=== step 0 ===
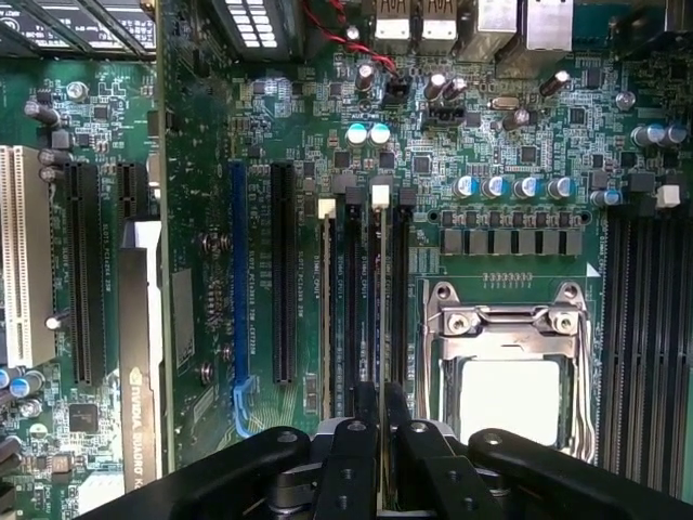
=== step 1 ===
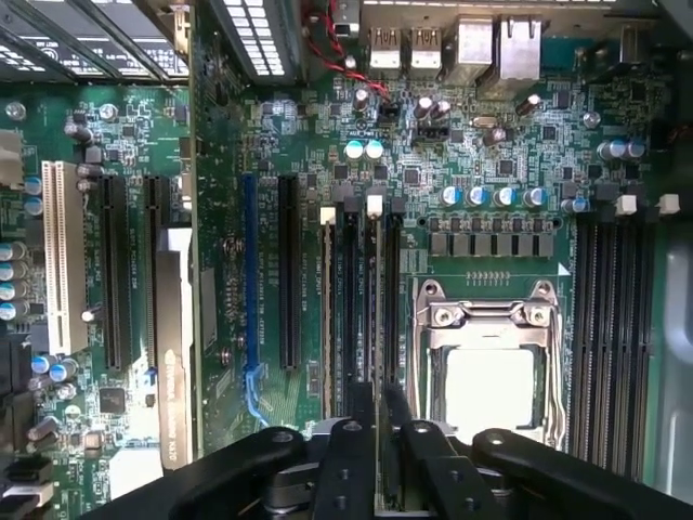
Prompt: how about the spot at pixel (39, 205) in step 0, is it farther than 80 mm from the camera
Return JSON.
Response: {"estimate": true}

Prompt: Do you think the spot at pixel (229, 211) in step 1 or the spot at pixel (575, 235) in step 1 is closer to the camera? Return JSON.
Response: {"estimate": "spot at pixel (229, 211) in step 1"}

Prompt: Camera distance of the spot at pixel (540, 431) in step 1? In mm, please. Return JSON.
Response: {"estimate_mm": 208}

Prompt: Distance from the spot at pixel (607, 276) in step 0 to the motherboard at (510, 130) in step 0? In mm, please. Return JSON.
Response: {"estimate_mm": 77}

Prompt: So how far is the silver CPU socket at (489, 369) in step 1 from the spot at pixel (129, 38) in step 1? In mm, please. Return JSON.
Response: {"estimate_mm": 205}

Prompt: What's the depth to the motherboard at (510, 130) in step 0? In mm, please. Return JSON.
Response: {"estimate_mm": 179}

